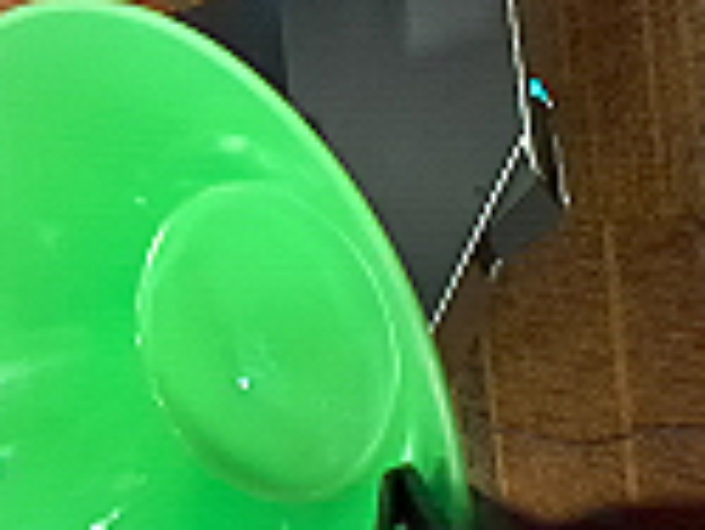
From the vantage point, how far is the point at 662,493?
2.291 ft

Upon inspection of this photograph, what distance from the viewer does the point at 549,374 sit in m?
0.74

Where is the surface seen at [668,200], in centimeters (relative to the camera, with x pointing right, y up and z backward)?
(39.6, 8.2, -64.3)

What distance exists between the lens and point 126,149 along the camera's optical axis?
0.543 ft

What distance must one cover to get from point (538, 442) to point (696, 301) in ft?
0.96

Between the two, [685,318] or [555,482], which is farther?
[555,482]

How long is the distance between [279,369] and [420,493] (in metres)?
0.07

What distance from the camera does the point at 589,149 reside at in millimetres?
669

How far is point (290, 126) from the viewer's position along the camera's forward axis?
0.414 feet

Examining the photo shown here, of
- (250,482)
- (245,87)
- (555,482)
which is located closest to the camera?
(245,87)

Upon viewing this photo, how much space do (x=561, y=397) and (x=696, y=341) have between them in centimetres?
18.7

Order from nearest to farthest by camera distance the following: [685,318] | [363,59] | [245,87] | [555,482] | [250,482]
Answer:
[245,87]
[250,482]
[363,59]
[685,318]
[555,482]

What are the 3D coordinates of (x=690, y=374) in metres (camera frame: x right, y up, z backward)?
(0.438, -0.143, -0.663)

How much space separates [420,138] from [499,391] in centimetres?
46.9

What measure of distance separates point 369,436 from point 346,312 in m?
0.04

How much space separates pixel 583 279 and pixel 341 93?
427mm

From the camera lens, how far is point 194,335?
17.8 centimetres

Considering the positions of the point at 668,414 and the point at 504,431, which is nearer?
the point at 668,414

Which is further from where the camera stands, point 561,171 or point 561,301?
point 561,301

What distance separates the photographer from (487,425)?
2.599ft

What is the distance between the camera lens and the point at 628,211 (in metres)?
0.66

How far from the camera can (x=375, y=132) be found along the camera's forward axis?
482 mm

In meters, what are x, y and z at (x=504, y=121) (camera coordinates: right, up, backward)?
(0.127, 0.120, -0.426)
